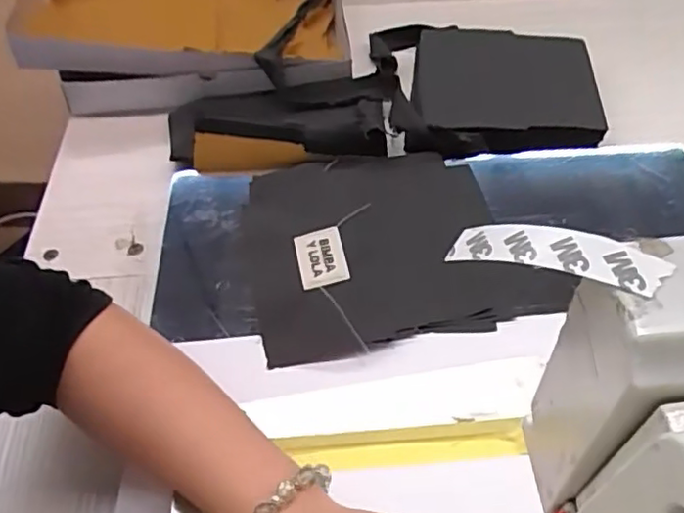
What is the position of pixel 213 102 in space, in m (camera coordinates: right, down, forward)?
(-0.124, -0.149, 0.617)

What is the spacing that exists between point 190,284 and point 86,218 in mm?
132

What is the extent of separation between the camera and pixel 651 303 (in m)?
0.16

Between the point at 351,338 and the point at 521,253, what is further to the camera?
the point at 351,338

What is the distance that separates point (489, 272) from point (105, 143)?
0.38m

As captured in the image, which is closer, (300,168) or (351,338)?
(351,338)

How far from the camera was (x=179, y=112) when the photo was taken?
613 millimetres

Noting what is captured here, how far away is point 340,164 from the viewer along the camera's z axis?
54.3 cm

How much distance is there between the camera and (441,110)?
707mm

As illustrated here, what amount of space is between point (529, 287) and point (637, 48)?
41.7cm

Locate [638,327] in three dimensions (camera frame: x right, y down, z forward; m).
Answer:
(0.078, 0.019, 0.161)

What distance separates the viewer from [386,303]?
453mm

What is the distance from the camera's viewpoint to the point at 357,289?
0.46 m

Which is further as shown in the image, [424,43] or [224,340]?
[424,43]

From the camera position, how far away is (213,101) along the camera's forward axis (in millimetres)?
618

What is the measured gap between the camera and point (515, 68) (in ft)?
2.20

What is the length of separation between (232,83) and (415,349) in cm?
32.7

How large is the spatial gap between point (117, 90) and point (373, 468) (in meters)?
0.43

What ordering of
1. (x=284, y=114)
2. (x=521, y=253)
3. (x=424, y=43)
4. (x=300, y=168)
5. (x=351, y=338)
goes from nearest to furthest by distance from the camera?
(x=521, y=253), (x=351, y=338), (x=300, y=168), (x=284, y=114), (x=424, y=43)

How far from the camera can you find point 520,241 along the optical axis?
190 millimetres

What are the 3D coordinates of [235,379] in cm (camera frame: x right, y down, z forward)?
(-7.2, 8.3, 43.2)

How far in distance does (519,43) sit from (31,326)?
53.8 centimetres

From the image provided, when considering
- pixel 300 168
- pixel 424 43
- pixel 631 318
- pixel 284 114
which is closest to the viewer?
pixel 631 318
